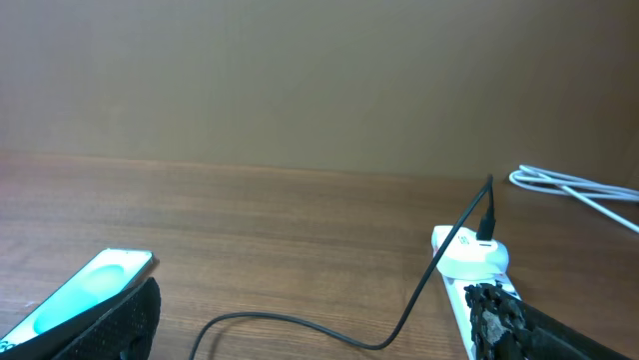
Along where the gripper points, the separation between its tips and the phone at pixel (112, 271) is 8.1 inches.
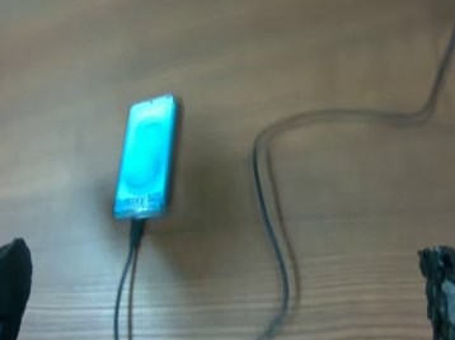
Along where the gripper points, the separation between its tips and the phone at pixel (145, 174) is 12.6 inches.
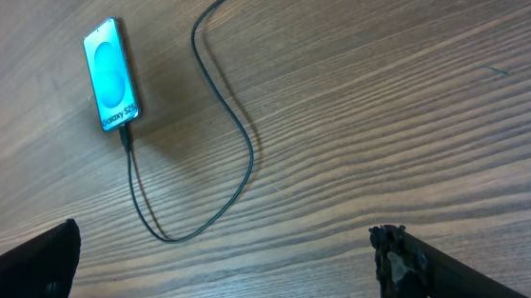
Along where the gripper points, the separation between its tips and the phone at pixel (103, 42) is 14.1 inches.
